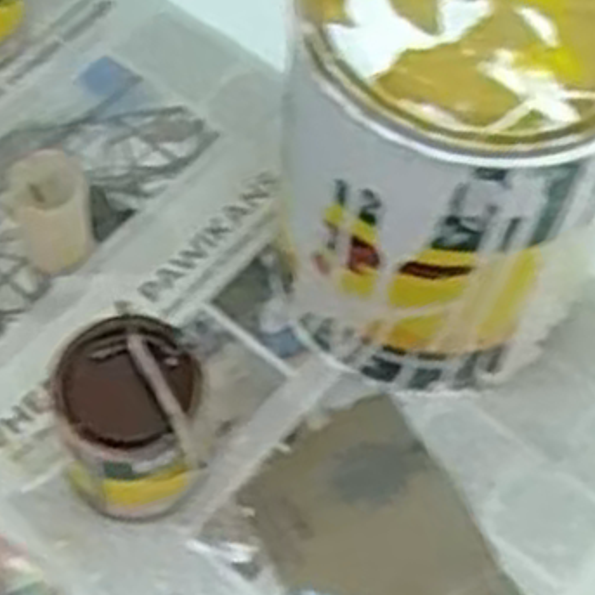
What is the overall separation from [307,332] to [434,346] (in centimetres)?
7.4

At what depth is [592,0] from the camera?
0.539m

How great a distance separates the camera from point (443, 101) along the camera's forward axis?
1.683ft

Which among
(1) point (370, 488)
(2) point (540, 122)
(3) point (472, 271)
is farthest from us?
(1) point (370, 488)

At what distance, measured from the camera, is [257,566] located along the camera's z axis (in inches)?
24.50

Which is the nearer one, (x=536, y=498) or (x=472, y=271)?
(x=472, y=271)

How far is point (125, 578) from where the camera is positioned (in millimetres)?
615

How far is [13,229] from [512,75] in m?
0.317

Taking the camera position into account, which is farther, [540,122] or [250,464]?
[250,464]

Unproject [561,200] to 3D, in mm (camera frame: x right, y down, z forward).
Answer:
(107, -40, 533)

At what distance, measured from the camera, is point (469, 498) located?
637 mm

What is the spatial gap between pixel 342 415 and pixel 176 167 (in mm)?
176

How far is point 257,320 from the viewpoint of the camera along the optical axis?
0.691m

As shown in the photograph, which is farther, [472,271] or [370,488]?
[370,488]

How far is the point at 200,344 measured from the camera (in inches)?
26.87

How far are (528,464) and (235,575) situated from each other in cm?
15.4

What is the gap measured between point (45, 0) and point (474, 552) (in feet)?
1.364

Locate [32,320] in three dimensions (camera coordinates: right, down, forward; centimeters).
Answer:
(-14.1, 1.2, 68.1)

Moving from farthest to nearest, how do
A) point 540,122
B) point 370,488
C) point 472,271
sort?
point 370,488 → point 472,271 → point 540,122

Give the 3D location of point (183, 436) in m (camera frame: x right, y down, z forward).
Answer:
(-0.051, 0.062, 0.581)

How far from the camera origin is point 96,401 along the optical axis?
0.586m

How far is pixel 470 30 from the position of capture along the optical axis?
1.737ft

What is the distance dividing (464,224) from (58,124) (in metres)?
0.303
